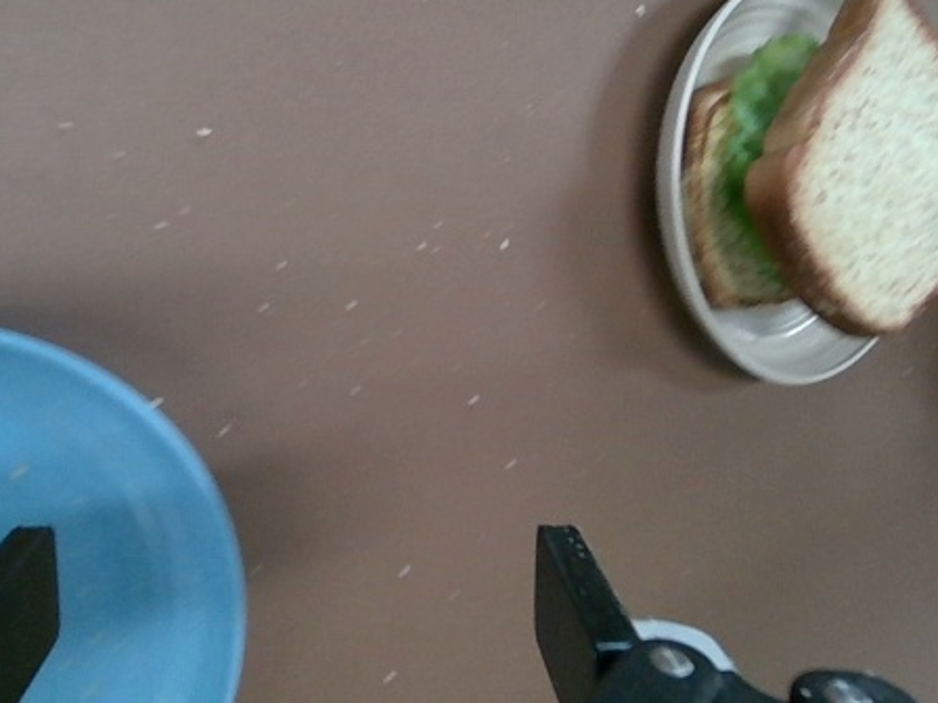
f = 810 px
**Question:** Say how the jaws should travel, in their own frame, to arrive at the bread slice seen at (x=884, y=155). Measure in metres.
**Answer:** 0.239 to the right, then 0.081 up, then 0.189 forward

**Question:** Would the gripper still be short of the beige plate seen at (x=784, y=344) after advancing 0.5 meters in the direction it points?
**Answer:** nope

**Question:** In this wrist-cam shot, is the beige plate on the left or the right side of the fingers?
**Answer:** right

